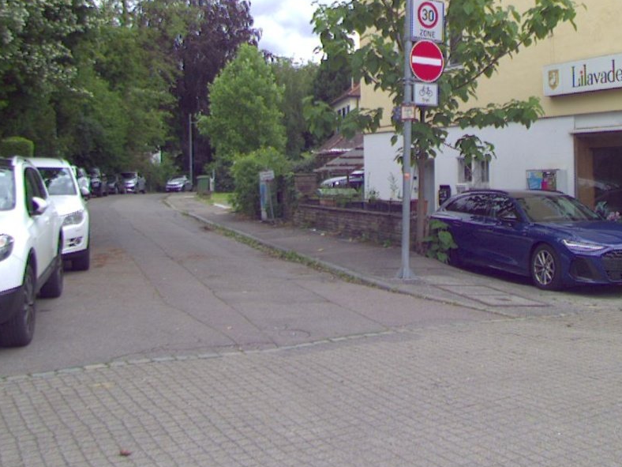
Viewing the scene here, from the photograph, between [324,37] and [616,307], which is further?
[324,37]

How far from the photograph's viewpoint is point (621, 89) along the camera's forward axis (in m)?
14.0

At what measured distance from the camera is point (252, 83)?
4473 cm

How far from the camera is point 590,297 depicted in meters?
10.6

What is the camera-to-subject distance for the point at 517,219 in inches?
482

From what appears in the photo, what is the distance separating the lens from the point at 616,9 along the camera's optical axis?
549 inches

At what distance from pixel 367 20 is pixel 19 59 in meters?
6.30

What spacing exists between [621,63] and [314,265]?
659cm

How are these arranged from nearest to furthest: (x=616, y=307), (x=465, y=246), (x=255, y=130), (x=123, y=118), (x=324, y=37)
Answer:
(x=616, y=307)
(x=465, y=246)
(x=324, y=37)
(x=255, y=130)
(x=123, y=118)

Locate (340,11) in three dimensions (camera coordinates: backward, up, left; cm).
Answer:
(-1237, 343, -49)

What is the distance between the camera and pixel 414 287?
406 inches

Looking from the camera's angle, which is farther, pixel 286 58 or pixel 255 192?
pixel 286 58

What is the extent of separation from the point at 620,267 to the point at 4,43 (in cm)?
1071

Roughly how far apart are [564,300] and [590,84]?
20.2ft

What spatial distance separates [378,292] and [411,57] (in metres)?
3.39

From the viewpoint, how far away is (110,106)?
150 ft

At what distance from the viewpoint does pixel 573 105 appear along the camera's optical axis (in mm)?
15166

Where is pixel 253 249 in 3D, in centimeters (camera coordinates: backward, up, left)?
(-1554, -29, 110)

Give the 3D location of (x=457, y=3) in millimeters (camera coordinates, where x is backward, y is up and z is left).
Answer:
(-12288, 3549, -2373)

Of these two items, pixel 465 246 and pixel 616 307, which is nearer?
pixel 616 307

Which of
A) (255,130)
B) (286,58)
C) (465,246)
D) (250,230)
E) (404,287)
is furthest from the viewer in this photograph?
(286,58)

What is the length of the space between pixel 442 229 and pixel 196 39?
66976 mm

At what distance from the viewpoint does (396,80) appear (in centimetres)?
1218
